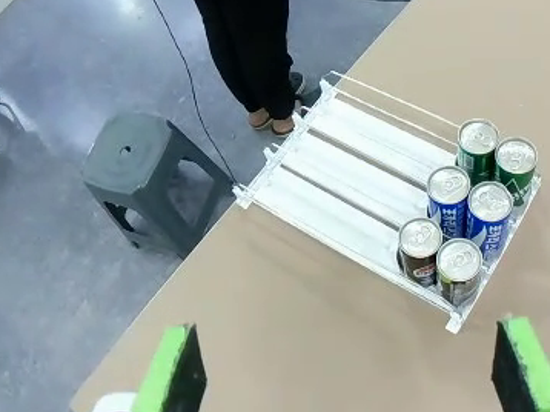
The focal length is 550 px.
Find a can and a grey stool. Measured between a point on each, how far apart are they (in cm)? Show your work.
Can: at (489, 202), depth: about 61.8 cm
Grey stool: at (137, 154), depth: about 150.0 cm
Gap in the image plane: about 77.0 cm
Depth gap = 150.0 - 61.8 = 88.2 cm
Total distance = sqrt(gap in the image plane^2 + depth gap^2) = sqrt(77.0^2 + 88.2^2) = 117.1 cm
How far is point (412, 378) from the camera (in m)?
0.66
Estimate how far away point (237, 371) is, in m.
0.70
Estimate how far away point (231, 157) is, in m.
1.99
